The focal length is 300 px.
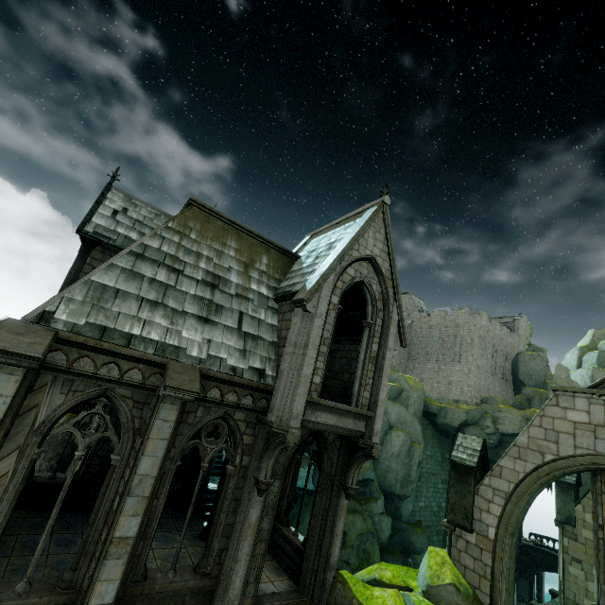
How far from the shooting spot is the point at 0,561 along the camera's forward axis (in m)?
8.41

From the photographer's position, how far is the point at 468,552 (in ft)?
37.7

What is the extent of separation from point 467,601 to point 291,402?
911 cm

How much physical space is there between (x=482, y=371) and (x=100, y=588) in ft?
136

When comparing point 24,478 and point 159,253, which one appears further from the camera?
point 159,253

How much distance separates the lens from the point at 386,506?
28406 mm

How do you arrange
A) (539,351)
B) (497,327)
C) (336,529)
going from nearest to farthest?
(336,529), (497,327), (539,351)

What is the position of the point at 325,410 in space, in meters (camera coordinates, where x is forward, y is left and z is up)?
(10.09, -0.77, -3.61)

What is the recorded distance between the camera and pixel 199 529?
12820 mm

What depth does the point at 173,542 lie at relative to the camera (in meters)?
11.4

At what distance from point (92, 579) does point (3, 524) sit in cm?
223

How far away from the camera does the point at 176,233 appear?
10.6 metres

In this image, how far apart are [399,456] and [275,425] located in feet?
77.1

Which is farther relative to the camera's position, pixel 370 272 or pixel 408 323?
pixel 408 323

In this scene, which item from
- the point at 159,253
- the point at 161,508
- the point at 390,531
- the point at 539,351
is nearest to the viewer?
the point at 161,508

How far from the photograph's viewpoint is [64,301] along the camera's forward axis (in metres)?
7.34

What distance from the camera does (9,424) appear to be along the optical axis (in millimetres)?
6176

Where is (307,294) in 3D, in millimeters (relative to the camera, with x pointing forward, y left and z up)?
(9828, -169, 261)

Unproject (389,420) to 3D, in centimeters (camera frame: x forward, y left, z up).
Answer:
(2955, -854, -1150)

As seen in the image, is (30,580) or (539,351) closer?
(30,580)

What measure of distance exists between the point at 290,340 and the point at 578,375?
30.4 metres

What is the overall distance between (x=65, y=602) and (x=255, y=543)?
466cm

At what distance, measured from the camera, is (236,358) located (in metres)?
9.61
